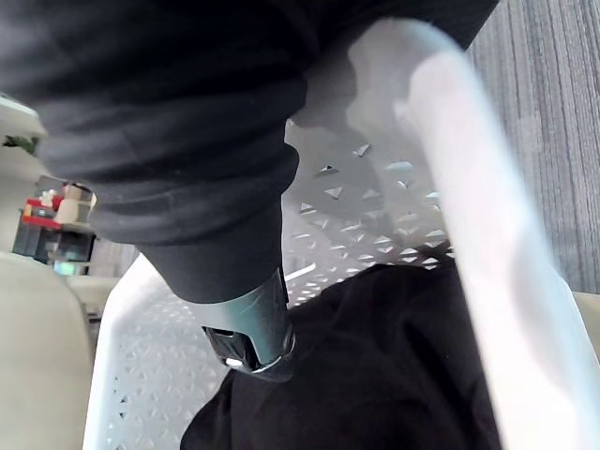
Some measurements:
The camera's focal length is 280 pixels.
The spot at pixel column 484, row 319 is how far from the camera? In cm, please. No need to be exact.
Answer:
Roughly 8 cm from the viewpoint.
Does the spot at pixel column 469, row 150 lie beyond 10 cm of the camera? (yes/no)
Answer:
No.
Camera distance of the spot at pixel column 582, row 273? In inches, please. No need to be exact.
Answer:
Around 17 in.
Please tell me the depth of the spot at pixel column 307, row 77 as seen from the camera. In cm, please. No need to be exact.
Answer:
7 cm.
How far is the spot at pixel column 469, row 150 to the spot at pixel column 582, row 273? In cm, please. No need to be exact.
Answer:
Roughly 56 cm in a straight line.
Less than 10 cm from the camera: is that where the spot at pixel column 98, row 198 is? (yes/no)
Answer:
Yes.
